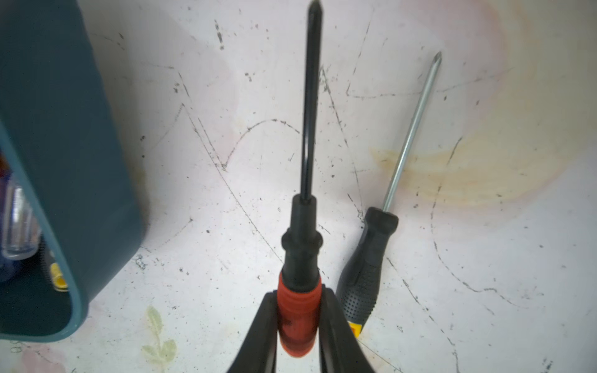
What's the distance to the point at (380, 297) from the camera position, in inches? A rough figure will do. 6in
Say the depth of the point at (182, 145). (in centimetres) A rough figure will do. 17cm
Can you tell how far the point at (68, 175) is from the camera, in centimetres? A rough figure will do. 11cm
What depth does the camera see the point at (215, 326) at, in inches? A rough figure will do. 7in
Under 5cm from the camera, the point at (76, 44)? No
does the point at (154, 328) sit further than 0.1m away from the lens Yes
